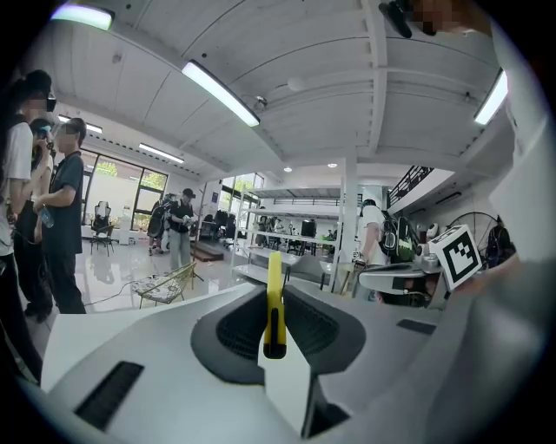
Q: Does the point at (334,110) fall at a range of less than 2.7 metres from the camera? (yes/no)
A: yes
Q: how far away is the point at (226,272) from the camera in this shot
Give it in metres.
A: about 2.776 metres
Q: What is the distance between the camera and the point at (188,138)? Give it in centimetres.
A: about 241.0 centimetres
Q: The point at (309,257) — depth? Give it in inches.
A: about 73.3 inches
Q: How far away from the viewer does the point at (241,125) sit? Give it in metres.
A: about 2.070 metres
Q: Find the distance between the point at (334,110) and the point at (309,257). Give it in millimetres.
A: about 2259 millimetres
